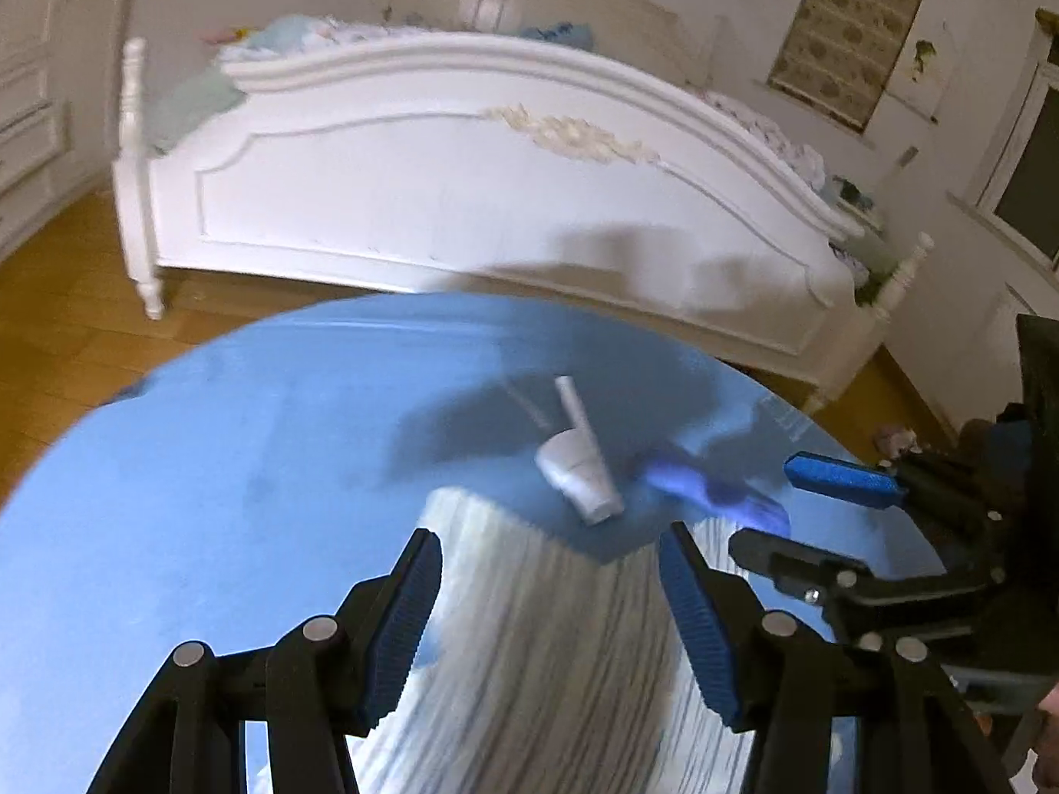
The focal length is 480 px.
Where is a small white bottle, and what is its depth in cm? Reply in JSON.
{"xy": [578, 465], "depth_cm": 20.6}
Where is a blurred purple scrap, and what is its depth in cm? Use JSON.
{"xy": [707, 490], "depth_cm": 22.8}
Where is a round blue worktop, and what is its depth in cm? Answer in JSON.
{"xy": [201, 490], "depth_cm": 14.9}
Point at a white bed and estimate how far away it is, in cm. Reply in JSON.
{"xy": [485, 191], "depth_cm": 81.2}
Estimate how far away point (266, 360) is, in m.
0.199
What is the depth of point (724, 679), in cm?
7.0
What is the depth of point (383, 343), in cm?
23.0
